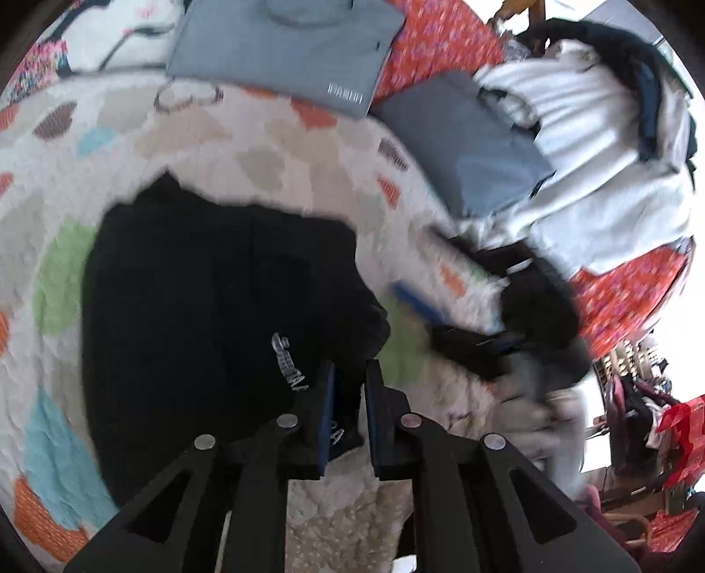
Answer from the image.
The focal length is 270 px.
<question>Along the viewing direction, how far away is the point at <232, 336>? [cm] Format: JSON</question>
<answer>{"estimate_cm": 14.0}</answer>
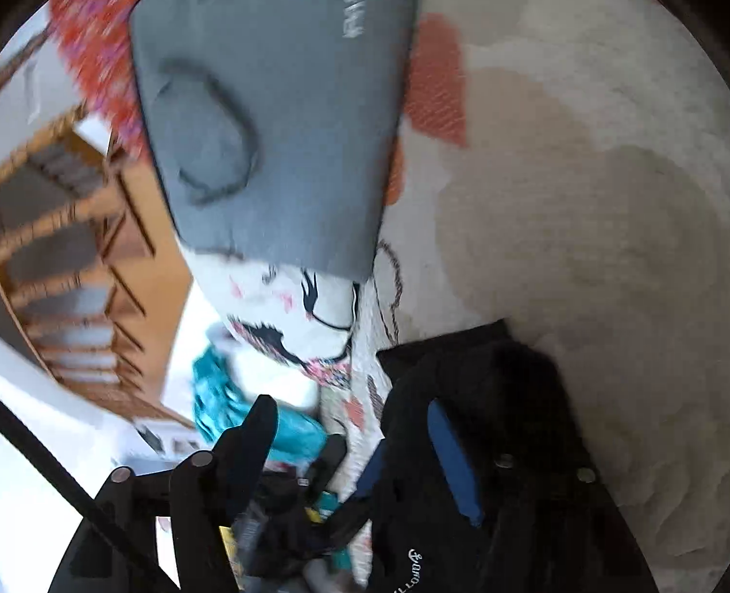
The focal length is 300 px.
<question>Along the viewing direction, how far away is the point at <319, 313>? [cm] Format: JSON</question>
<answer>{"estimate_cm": 43.1}</answer>
